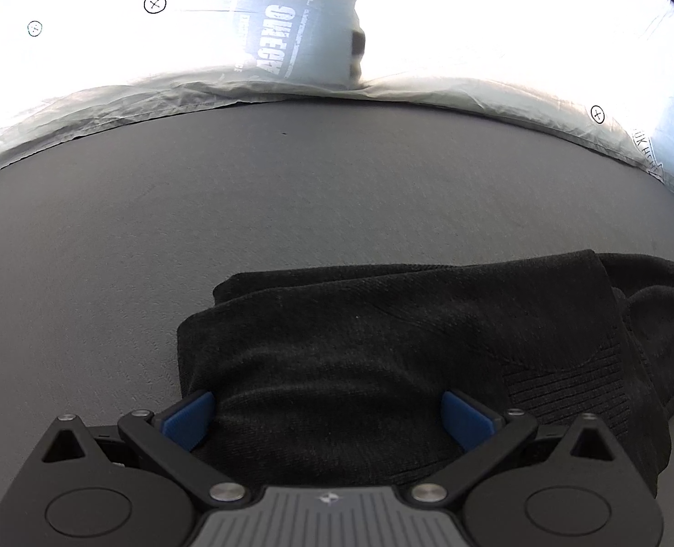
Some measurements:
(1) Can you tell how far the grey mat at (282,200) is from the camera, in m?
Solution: It's about 0.233 metres away.
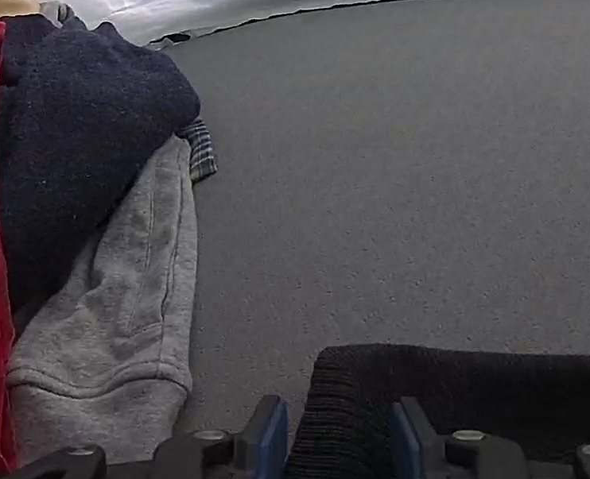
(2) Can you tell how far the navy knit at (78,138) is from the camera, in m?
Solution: It's about 0.273 metres away.
